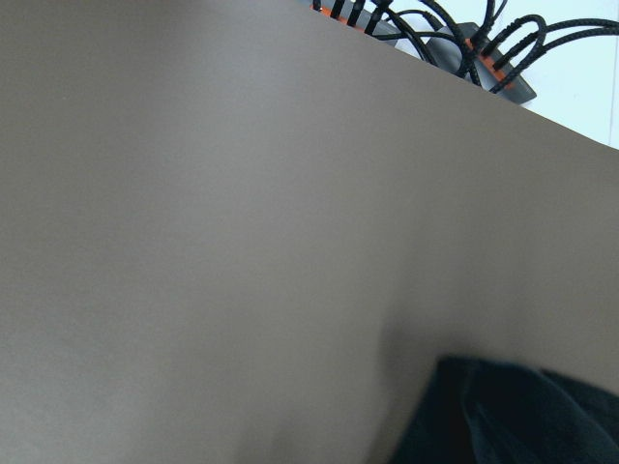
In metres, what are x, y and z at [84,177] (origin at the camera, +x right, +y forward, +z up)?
(-0.114, 0.227, 0.029)

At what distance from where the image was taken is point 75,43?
0.253 m

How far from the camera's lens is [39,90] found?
238mm

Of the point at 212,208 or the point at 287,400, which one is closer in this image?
the point at 287,400

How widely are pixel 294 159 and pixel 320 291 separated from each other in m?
0.078

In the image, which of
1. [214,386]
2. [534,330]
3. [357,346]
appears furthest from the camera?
[534,330]

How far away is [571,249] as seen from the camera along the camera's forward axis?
0.925 feet

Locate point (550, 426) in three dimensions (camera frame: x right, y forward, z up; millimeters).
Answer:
(124, 232, -99)

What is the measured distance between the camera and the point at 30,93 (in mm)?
236

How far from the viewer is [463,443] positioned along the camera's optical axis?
0.224 meters

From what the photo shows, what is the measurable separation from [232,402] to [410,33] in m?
0.304

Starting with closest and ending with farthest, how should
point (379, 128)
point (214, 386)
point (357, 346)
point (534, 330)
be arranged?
point (214, 386), point (357, 346), point (534, 330), point (379, 128)

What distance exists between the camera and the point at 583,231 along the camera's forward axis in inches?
11.38

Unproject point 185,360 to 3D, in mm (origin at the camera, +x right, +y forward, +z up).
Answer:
(-58, 208, -58)

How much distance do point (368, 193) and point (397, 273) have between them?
0.049m

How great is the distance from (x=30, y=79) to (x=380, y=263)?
0.698ft

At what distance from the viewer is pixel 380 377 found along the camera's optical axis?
226 mm

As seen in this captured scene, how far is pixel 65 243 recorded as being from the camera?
8.42 inches

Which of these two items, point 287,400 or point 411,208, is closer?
point 287,400

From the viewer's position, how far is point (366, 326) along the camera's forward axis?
0.234 metres

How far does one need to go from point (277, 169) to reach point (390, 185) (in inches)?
2.69

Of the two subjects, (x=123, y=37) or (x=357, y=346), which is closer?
(x=357, y=346)

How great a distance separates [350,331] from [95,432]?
124 millimetres
